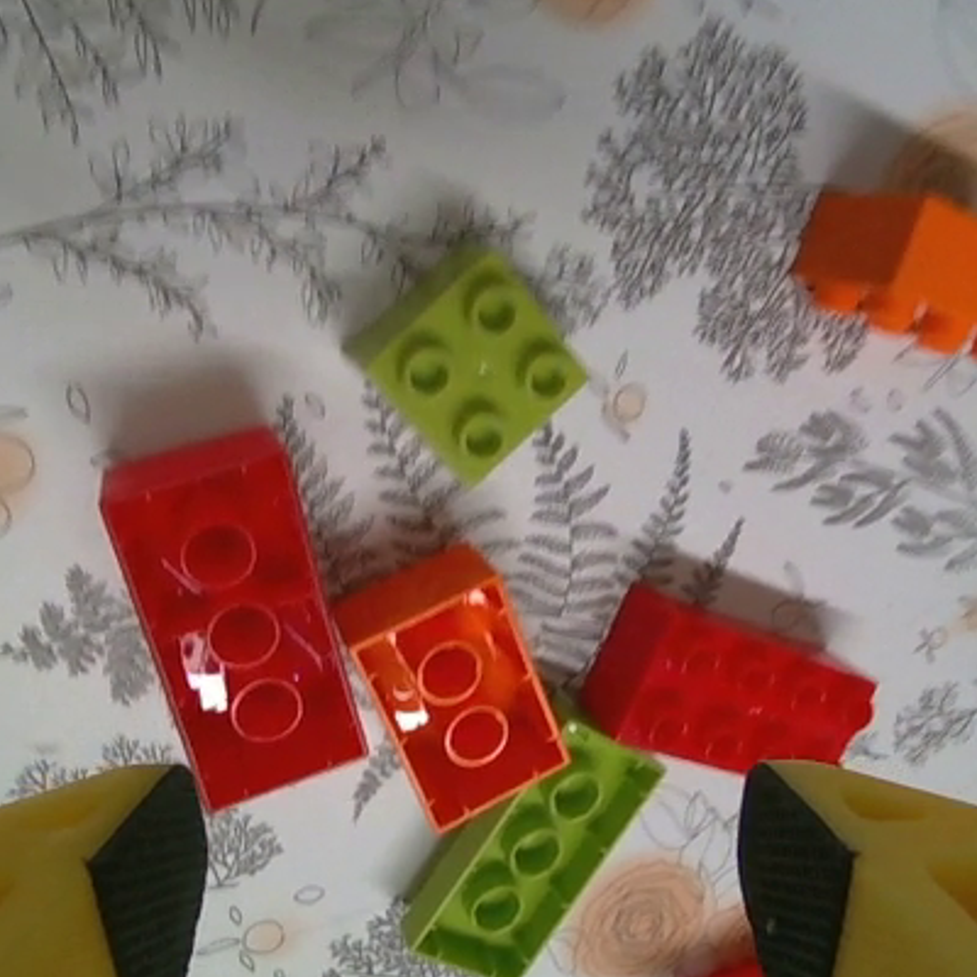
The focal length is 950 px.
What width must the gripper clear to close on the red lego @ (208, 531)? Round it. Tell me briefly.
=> Around 3cm, I'd say.
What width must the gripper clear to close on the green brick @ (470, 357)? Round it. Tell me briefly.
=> Around 3cm, I'd say.
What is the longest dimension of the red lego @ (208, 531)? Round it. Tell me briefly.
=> 6cm, roughly.
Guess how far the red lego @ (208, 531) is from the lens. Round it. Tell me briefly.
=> Maybe 16cm.
